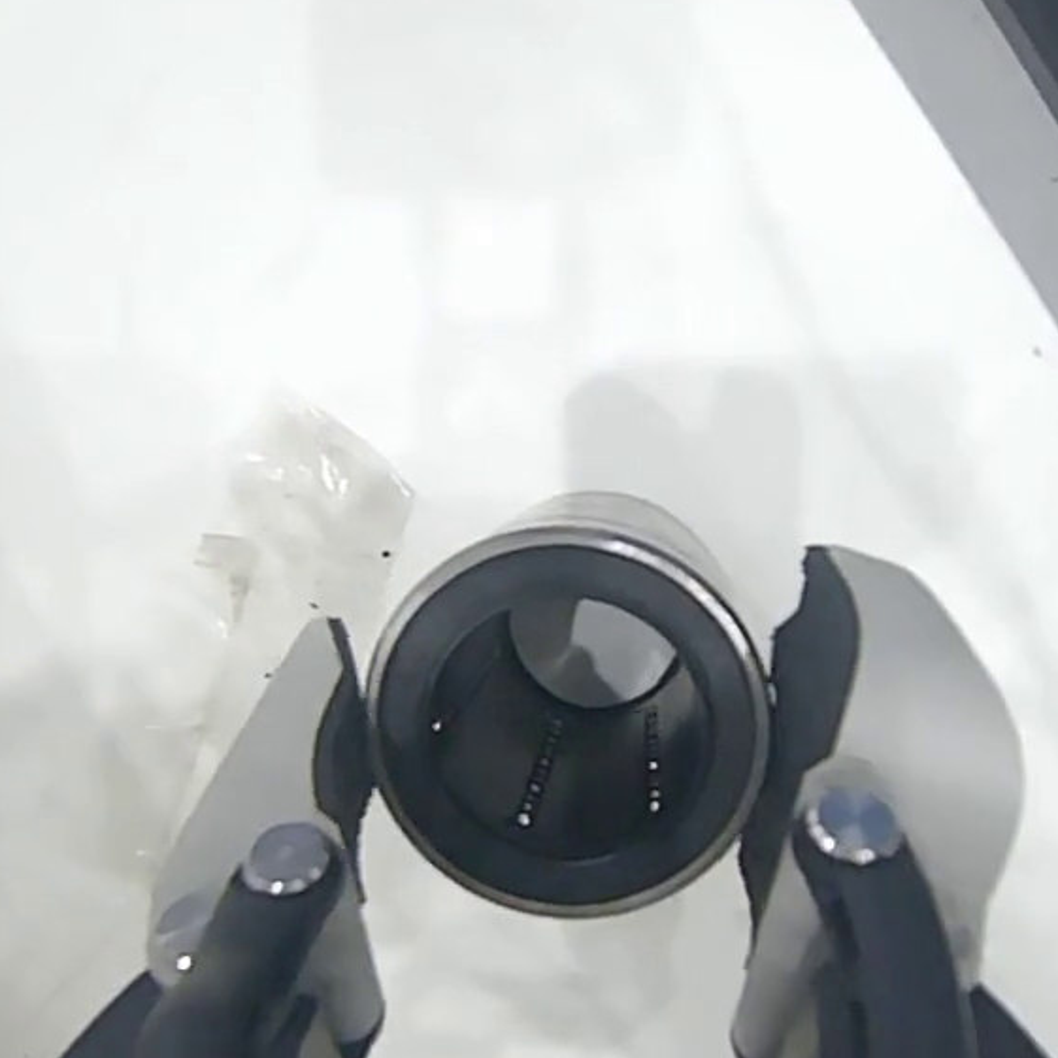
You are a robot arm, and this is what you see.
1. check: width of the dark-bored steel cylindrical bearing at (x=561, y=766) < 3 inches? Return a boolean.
True
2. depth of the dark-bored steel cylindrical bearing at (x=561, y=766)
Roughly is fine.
Around 0.13 metres.
